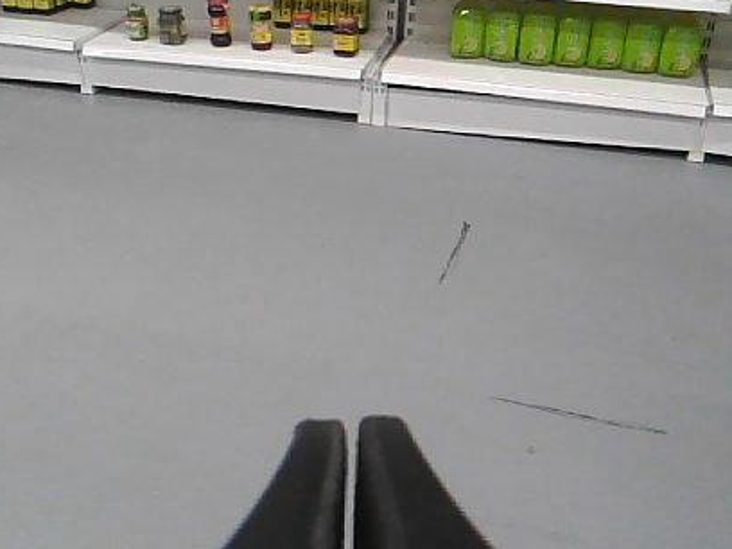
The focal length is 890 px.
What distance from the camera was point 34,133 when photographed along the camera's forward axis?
2.517 meters

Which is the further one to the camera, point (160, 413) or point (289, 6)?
point (289, 6)

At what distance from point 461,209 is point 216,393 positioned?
34.82 inches

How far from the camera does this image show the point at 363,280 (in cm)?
188.9

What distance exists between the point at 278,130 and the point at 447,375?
47.60 inches

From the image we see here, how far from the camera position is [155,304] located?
1.786 meters

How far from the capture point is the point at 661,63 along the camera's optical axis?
2535 mm

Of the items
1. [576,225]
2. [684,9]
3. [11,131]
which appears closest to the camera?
[576,225]

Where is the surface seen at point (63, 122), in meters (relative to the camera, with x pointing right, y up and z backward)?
(-0.891, 0.447, -2.599)

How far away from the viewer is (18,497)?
4.373 ft

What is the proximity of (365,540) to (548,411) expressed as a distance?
1489 mm

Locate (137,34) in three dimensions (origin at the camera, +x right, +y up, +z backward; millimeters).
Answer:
(-717, 751, -2767)

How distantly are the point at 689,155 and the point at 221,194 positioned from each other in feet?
4.181

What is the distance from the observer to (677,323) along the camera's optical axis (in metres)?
1.782

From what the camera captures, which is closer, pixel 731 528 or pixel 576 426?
pixel 731 528

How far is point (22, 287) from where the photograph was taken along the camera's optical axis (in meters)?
1.823

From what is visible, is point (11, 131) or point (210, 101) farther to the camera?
point (210, 101)

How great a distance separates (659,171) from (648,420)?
1062 millimetres

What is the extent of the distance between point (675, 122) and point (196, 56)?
4.553 ft

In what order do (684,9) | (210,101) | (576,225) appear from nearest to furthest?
(576,225) < (684,9) < (210,101)

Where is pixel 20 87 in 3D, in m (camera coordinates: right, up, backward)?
(-1.110, 0.603, -2.838)

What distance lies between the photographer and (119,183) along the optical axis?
7.416 feet

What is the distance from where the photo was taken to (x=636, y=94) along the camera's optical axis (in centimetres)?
244.2
